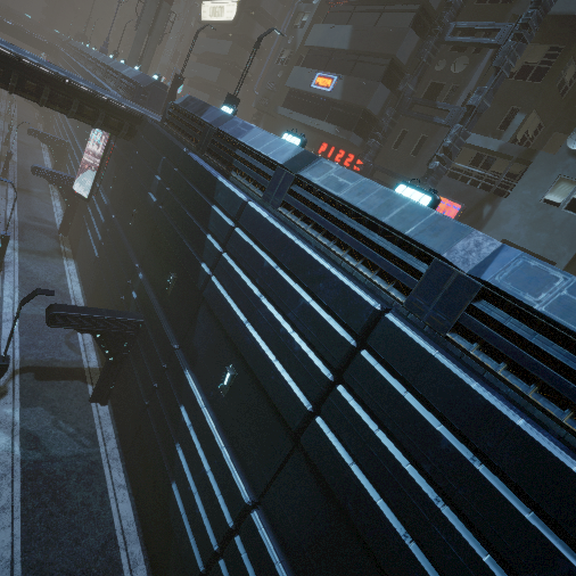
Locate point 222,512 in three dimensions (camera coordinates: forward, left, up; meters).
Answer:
(9.95, 1.78, -5.95)

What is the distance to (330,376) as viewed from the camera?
8181 mm

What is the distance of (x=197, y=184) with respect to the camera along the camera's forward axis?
14006 mm

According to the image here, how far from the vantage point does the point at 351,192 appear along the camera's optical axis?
933cm

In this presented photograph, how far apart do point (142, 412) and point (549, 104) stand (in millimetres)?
25115

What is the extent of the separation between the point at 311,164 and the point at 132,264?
10.9 m

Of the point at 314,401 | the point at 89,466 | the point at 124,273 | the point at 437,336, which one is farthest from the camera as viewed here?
the point at 124,273

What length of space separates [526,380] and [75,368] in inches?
733

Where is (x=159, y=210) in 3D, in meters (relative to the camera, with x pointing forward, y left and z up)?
(16.07, 5.87, 3.59)

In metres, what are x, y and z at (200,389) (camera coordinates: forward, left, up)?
(11.95, 2.89, -3.29)

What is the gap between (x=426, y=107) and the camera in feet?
70.9

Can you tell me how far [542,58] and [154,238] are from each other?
21.8 m

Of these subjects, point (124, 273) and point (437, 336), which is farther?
point (124, 273)

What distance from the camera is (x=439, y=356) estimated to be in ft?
21.7

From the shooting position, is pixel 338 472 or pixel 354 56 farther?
pixel 354 56

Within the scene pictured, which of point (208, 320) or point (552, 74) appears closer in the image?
point (208, 320)

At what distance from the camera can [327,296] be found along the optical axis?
8.50 metres

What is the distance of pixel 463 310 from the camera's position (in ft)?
22.4

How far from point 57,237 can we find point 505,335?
31.0 metres

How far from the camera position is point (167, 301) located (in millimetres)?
14552

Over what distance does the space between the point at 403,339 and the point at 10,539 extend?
13141 millimetres

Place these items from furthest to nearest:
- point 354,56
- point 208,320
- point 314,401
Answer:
point 354,56
point 208,320
point 314,401

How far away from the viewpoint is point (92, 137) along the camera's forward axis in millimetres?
28956
